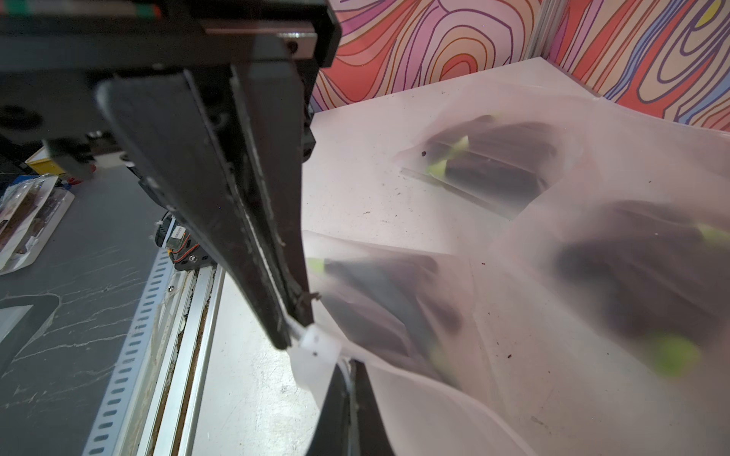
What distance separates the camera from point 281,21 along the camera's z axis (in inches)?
3.59

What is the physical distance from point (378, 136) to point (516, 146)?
0.249 meters

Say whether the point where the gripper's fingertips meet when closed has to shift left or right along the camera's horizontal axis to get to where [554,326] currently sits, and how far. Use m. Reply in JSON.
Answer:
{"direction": "right", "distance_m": 0.221}

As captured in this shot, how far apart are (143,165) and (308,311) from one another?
70mm

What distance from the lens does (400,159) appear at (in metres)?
0.463

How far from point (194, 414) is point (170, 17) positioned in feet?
1.195

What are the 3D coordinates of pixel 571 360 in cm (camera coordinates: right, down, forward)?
(22.3, 12.7, 26.0)

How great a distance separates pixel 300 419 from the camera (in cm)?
27.3

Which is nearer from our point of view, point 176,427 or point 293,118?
point 293,118

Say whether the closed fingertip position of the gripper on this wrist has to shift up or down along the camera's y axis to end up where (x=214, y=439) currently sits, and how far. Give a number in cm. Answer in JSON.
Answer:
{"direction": "down", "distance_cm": 16.3}

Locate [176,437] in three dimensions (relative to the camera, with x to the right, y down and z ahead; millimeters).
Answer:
(-194, 217, 284)

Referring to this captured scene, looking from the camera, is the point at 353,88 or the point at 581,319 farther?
the point at 353,88

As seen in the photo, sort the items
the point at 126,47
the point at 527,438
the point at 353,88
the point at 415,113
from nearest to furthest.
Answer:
the point at 126,47, the point at 527,438, the point at 415,113, the point at 353,88

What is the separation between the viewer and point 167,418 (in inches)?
11.64

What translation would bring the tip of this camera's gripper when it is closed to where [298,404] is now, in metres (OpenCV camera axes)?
(-0.060, 0.131, 0.186)

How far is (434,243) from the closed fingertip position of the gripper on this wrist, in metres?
0.293

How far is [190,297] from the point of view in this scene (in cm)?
38.7

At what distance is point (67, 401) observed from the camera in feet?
1.069

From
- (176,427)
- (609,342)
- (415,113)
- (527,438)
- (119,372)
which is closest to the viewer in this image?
(527,438)

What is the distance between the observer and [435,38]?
23.11 inches

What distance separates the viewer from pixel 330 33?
10.5cm

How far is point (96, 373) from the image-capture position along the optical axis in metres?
0.340

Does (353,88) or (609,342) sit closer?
(609,342)

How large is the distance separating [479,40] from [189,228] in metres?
0.745

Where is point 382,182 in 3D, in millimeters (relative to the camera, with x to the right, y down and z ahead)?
(53, -73, 448)

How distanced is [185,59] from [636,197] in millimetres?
439

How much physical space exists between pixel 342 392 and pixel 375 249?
0.977ft
